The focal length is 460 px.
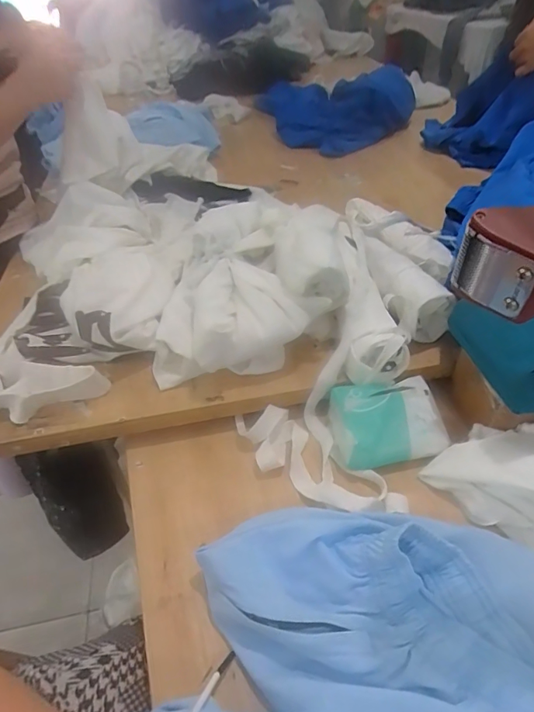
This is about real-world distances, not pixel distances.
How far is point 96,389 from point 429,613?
431 millimetres

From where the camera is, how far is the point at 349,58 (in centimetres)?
184.8

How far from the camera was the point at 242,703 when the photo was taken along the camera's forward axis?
371 mm

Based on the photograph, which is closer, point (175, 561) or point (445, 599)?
point (445, 599)

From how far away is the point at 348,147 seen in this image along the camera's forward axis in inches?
45.79

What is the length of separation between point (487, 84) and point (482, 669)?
3.379 feet

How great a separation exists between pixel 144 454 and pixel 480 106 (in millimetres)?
958

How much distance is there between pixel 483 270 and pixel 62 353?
0.52 meters

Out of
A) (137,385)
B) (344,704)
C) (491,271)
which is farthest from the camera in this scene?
(137,385)

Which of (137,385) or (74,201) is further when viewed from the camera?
(74,201)

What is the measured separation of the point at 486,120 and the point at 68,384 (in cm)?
94.9

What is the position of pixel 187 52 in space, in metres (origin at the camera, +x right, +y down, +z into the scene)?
(-0.300, -1.146, 1.744)

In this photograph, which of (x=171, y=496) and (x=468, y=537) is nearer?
(x=468, y=537)

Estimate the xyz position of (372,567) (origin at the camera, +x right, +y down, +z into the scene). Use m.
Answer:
(0.094, 0.188, 0.411)

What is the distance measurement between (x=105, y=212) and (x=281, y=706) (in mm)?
674

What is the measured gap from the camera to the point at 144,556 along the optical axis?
0.47m

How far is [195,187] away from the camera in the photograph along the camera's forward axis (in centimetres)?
97.3

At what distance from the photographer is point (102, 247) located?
68.9 cm

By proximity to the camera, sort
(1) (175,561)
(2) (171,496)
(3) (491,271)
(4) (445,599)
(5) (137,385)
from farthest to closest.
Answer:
(5) (137,385) → (2) (171,496) → (1) (175,561) → (4) (445,599) → (3) (491,271)

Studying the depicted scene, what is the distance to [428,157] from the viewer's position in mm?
1091

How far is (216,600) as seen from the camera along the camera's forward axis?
40.9 centimetres

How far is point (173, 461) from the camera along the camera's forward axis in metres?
0.55

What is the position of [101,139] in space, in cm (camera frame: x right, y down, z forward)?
(-31.3, -40.9, 87.3)
